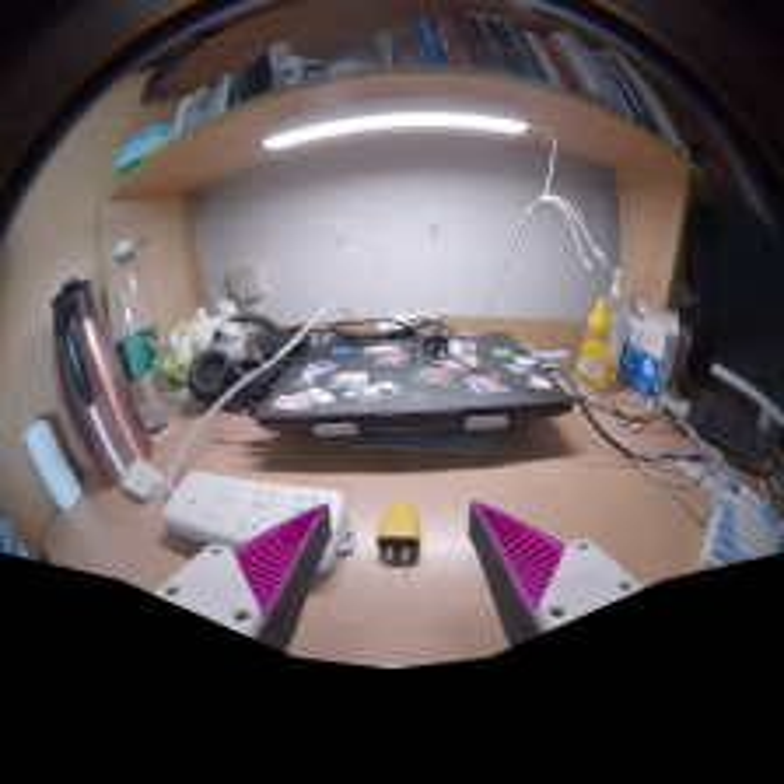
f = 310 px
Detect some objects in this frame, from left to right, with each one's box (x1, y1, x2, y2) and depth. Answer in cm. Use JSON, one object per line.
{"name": "white plush toy", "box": [161, 298, 245, 385], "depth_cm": 46.2}
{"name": "white power strip", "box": [164, 472, 354, 574], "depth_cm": 22.7}
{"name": "black headphones", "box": [189, 312, 298, 410], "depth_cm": 45.7}
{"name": "black laptop with stickers", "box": [256, 332, 574, 438], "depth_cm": 34.6}
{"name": "yellow plug adapter", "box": [378, 500, 420, 564], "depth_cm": 21.6}
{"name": "yellow glue bottle", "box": [574, 298, 612, 388], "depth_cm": 41.0}
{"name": "clear plastic bottle", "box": [609, 270, 630, 374], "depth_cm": 41.4}

